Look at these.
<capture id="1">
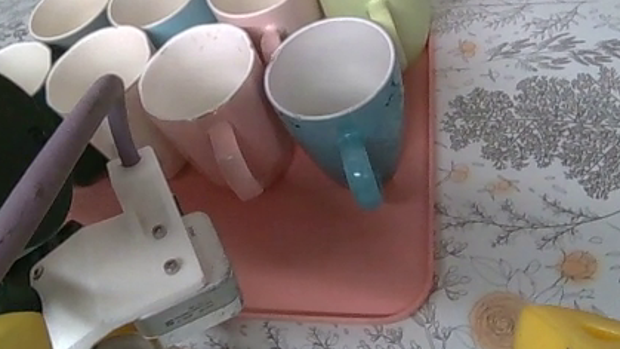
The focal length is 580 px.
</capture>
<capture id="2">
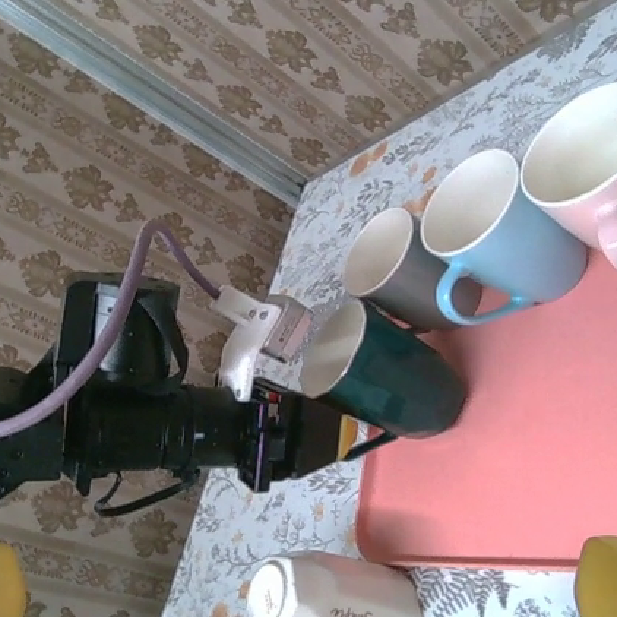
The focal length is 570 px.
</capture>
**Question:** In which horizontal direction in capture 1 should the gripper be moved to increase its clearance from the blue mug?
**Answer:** right

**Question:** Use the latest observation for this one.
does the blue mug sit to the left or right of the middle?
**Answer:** right

